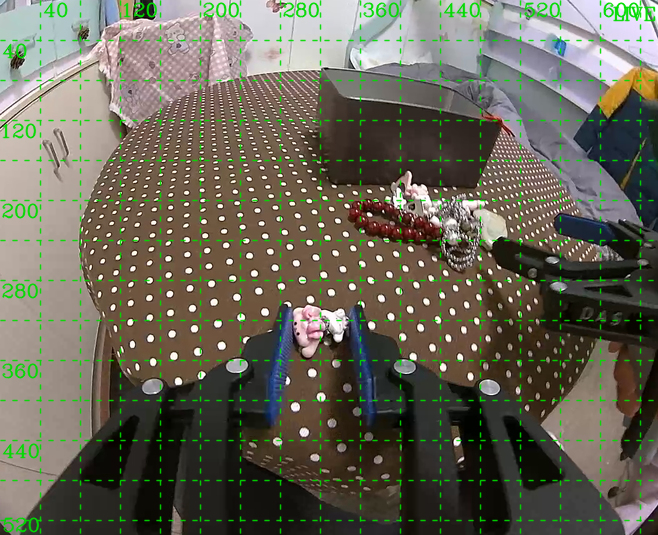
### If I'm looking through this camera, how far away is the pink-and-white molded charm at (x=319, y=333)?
12.0 cm.

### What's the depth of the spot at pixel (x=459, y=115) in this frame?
16.8 cm.

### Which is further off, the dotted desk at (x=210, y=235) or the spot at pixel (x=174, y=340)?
The dotted desk at (x=210, y=235).

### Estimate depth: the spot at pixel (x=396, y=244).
16.9 cm.

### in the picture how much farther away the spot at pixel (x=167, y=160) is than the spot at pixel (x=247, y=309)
7.1 cm.

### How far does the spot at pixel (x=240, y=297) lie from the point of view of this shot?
13.3 cm.

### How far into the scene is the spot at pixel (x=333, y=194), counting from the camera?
19.3 cm.

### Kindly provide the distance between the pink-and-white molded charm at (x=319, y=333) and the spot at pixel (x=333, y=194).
10.8 cm.

